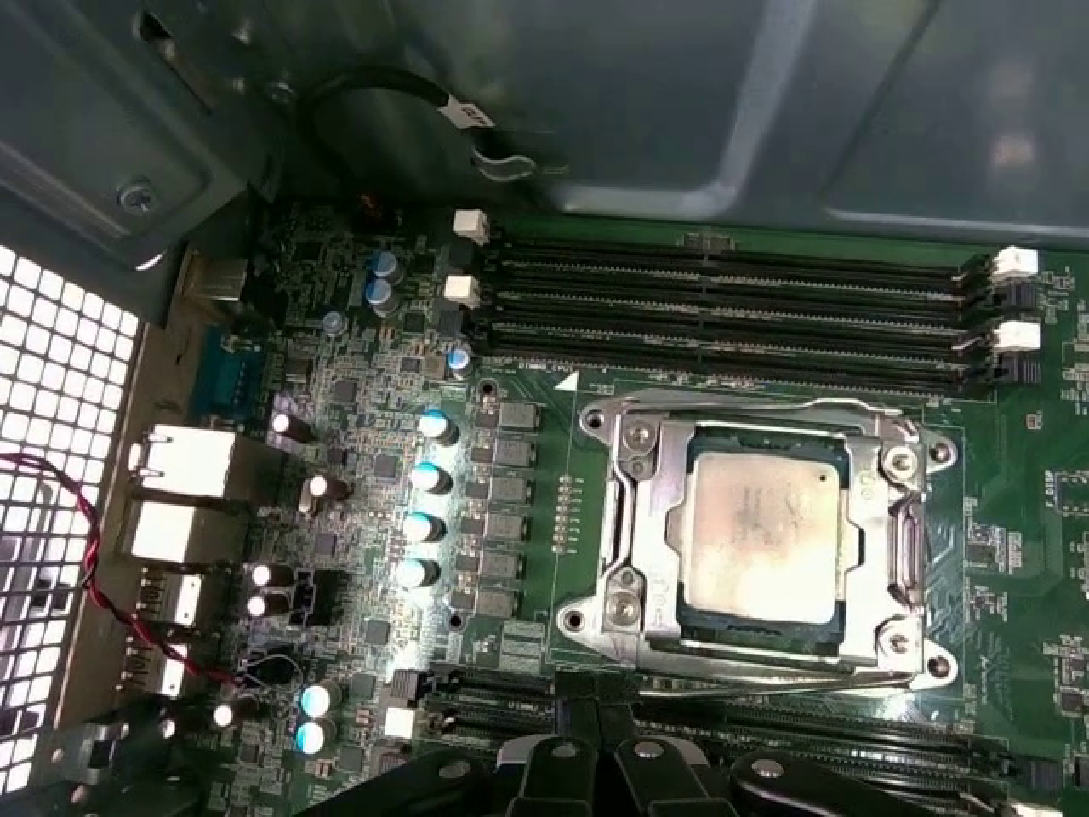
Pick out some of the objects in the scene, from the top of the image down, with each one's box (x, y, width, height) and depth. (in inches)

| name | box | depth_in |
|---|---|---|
| black cable | [298, 66, 231, 128] | 7.2 |
| green computer motherboard | [187, 204, 902, 613] | 8.0 |
| black RAM slot | [492, 240, 495, 54] | 7.2 |
| cylindrical capacitor | [371, 250, 34, 36] | 7.9 |
| black RAM slot | [493, 269, 468, 60] | 7.5 |
| cylindrical capacitor | [364, 279, 36, 39] | 7.8 |
| black RAM slot | [476, 301, 487, 62] | 7.6 |
| black RAM slot | [473, 329, 493, 64] | 7.4 |
| cylindrical capacitor | [446, 346, 29, 34] | 7.5 |
| cylindrical capacitor | [417, 408, 41, 36] | 7.4 |
| cylindrical capacitor | [271, 412, 45, 31] | 7.4 |
| cylindrical capacitor | [410, 461, 43, 33] | 7.3 |
| cylindrical capacitor | [308, 475, 43, 25] | 7.3 |
| cylindrical capacitor | [402, 512, 44, 31] | 7.2 |
| cylindrical capacitor | [395, 558, 44, 31] | 7.1 |
| cylindrical capacitor | [250, 563, 46, 24] | 7.1 |
| cylindrical capacitor | [247, 592, 44, 26] | 7.1 |
| cylindrical capacitor | [299, 679, 43, 39] | 6.9 |
| cylindrical capacitor | [213, 694, 49, 34] | 7.1 |
| cylindrical capacitor | [294, 718, 43, 38] | 6.8 |

